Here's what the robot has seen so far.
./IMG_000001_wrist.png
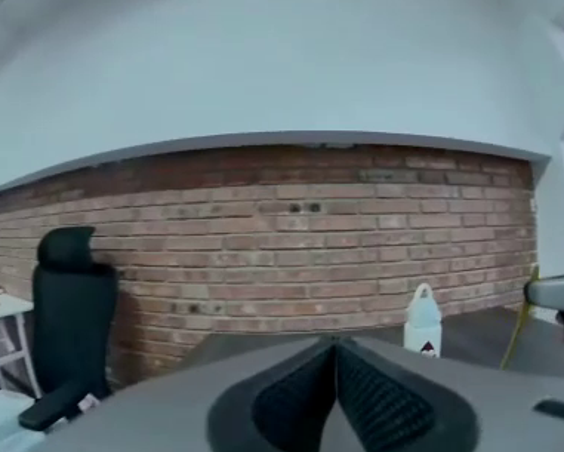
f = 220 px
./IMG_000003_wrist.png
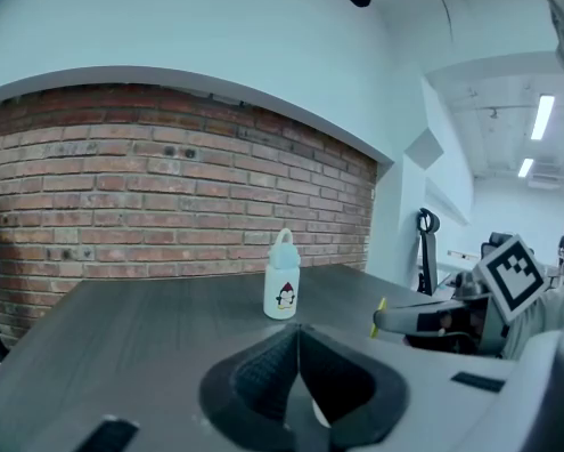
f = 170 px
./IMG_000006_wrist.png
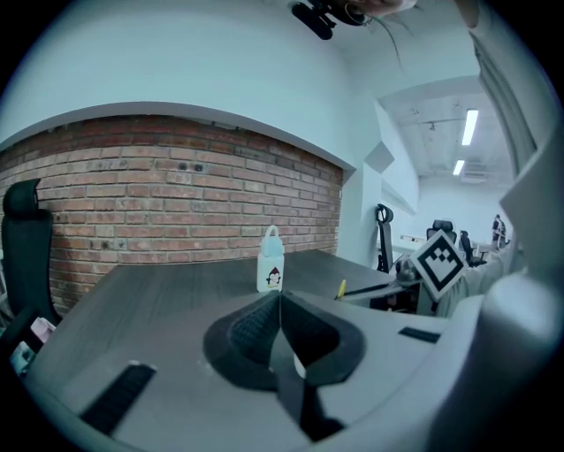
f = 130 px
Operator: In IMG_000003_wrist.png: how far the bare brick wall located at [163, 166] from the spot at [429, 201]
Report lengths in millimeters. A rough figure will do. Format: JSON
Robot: {"result_mm": 2431}
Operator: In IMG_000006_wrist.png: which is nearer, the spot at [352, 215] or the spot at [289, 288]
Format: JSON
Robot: {"result": "spot at [289, 288]"}
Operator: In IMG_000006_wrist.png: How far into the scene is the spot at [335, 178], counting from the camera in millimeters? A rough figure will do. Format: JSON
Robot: {"result_mm": 1014}
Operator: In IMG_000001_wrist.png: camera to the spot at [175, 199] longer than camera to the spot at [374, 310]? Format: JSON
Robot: {"result": true}
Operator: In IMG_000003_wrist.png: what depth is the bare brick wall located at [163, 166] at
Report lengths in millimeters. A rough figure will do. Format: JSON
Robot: {"result_mm": 520}
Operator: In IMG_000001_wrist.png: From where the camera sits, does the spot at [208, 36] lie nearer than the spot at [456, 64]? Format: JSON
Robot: {"result": false}
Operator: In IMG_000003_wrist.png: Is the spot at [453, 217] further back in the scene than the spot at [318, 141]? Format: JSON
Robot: {"result": true}
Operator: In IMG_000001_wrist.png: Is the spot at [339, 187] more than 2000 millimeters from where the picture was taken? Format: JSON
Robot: {"result": false}
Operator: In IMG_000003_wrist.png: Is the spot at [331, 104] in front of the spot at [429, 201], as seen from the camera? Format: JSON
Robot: {"result": true}
